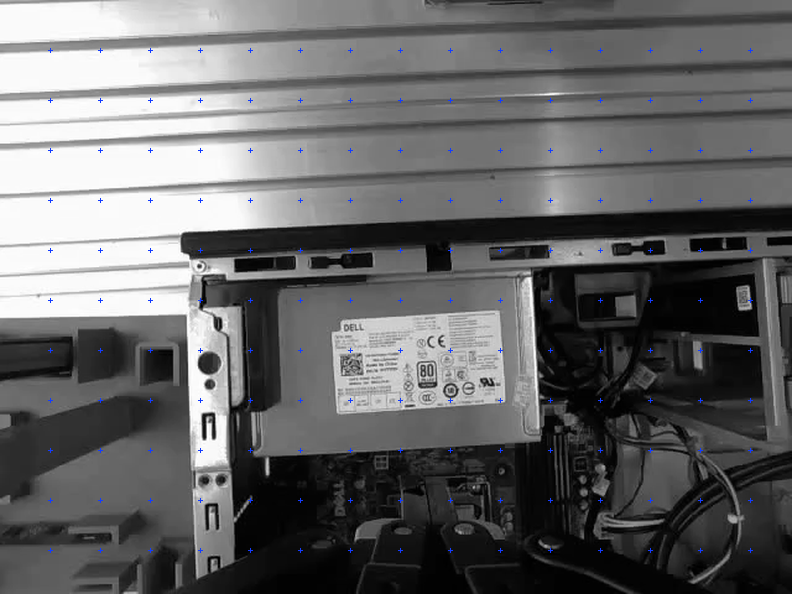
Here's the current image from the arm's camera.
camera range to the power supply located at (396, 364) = 22 centimeters
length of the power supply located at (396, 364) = 12 centimeters
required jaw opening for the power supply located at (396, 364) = 8 centimeters
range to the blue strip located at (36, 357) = 30 centimeters
